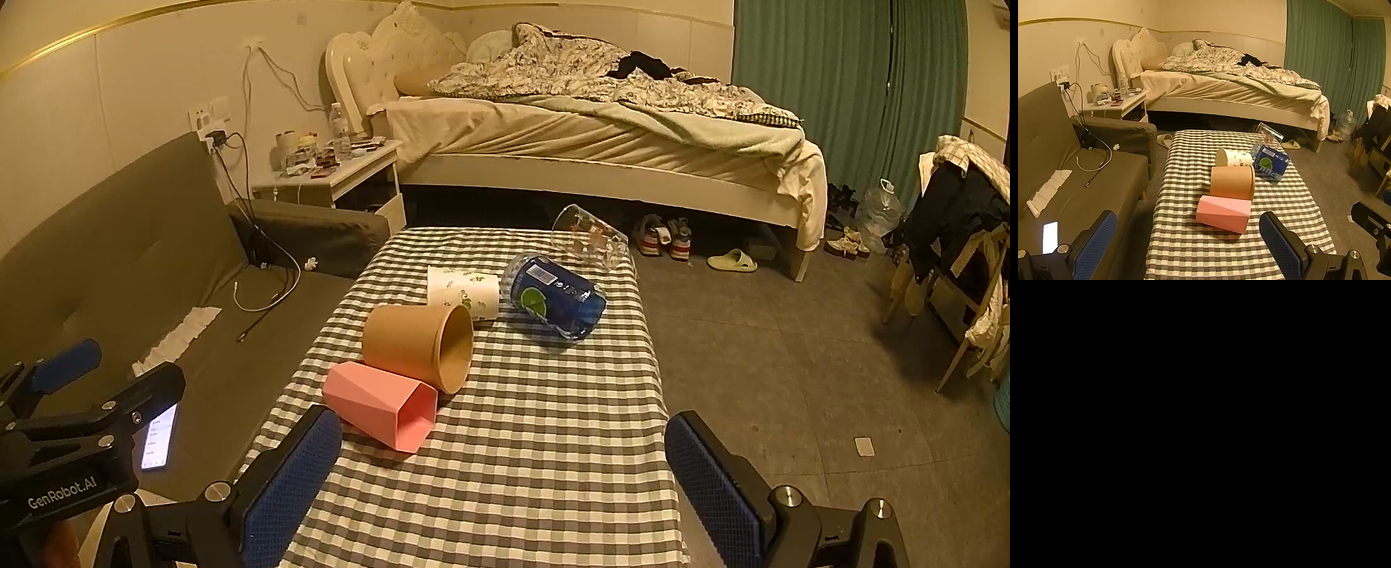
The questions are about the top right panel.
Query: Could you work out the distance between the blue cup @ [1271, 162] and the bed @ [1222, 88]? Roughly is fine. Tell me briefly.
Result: Straight line: 114 centimetres.
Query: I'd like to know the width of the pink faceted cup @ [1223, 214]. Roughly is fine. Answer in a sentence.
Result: My estimate is 6 centimetres.
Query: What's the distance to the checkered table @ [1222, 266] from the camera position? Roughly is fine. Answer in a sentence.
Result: The camera is 25 centimetres from the checkered table @ [1222, 266].
